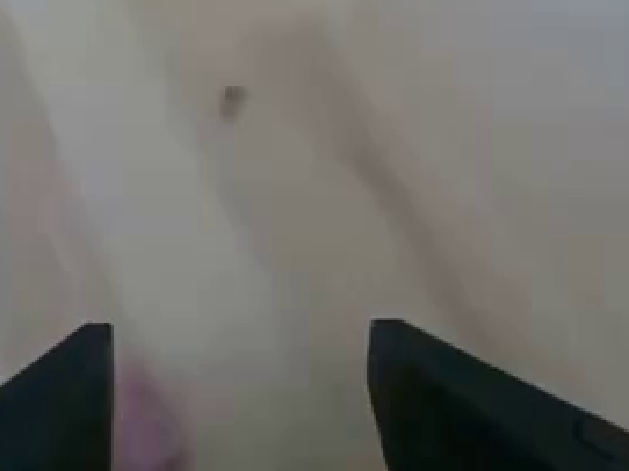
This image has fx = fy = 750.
Q: So how far away from us is point (476, 469) in this picture? (in mm) Roughly is fine.
A: approx. 81 mm
Q: What distance is there between point (476, 469) and point (68, 10)? (in mm) Roughly is fine.
A: approx. 120 mm
Q: Farther one, point (189, 284) or point (198, 35)?
A: point (198, 35)
